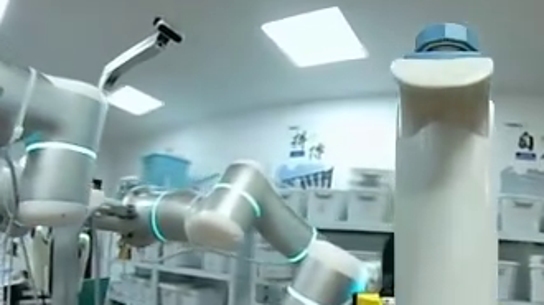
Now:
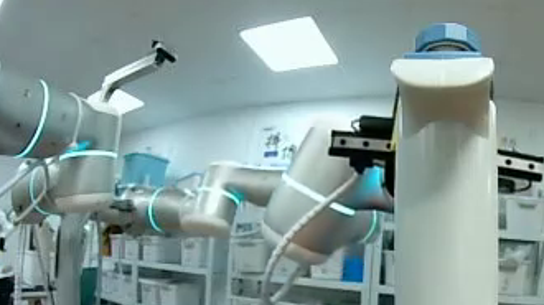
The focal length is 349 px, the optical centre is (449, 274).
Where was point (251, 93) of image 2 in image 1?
[276, 90]
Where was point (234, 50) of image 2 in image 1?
[256, 44]
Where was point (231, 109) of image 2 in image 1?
[254, 108]
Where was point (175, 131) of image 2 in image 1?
[198, 131]
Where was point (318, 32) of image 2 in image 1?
[346, 23]
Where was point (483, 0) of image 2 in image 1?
out of view
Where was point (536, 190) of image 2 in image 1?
out of view
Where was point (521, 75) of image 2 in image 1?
out of view
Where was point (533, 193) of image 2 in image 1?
out of view
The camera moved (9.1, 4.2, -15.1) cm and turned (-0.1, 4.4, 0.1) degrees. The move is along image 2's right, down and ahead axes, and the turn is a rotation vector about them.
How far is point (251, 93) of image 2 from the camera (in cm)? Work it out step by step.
In image 1: (276, 90)
Lens distortion: too large to triangulate
Depth by eye ≈ 262.4 cm
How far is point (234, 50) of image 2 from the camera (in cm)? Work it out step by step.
In image 1: (256, 44)
Lens distortion: too large to triangulate
Depth by eye ≈ 190.1 cm
